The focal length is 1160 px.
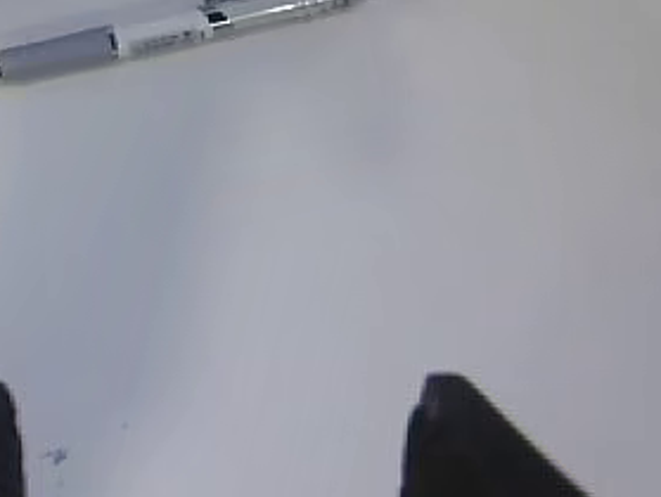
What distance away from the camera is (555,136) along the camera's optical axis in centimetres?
42.0

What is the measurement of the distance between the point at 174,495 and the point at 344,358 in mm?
73

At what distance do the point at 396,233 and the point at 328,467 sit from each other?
0.272ft

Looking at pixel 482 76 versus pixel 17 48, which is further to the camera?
pixel 482 76

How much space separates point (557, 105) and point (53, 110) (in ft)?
0.584

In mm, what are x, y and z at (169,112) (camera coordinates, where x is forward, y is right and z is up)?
(395, -55, 47)

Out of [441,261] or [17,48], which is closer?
[17,48]

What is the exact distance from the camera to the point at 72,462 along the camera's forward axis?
1.262ft

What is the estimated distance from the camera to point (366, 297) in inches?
15.94

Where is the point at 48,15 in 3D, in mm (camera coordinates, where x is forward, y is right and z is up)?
(389, -97, 80)

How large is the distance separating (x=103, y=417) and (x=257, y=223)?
8.3 cm

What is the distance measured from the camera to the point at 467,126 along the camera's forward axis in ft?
1.360

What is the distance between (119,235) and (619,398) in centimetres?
18.1

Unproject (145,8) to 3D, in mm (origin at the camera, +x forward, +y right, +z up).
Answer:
(396, -64, 84)

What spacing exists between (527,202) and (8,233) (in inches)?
7.10

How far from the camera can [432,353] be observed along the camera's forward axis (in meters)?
0.408

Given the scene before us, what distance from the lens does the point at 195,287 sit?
0.394 meters

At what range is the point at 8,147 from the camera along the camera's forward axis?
1.264 feet

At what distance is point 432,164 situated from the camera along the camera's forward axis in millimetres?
411

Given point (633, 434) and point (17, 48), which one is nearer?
point (17, 48)

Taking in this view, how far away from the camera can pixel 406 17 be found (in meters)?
0.412
